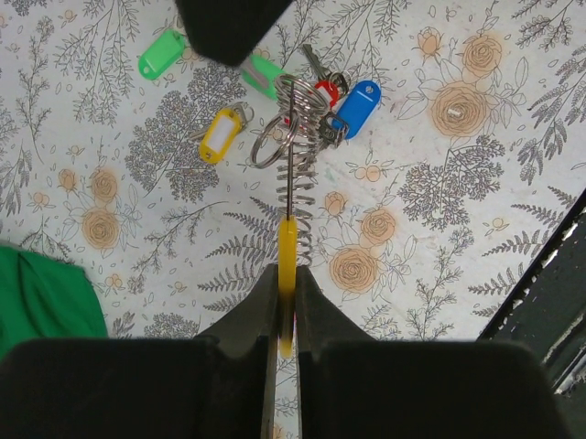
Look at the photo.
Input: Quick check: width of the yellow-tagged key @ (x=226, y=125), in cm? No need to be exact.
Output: Something like 2 cm.
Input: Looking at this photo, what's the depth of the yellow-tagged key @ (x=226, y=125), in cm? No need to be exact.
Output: Close to 29 cm.
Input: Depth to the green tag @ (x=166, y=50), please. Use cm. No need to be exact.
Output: It's roughly 29 cm from the lens.
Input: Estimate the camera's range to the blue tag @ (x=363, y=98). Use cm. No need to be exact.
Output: About 27 cm from the camera.
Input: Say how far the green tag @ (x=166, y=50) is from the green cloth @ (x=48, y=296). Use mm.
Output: My estimate is 249 mm.
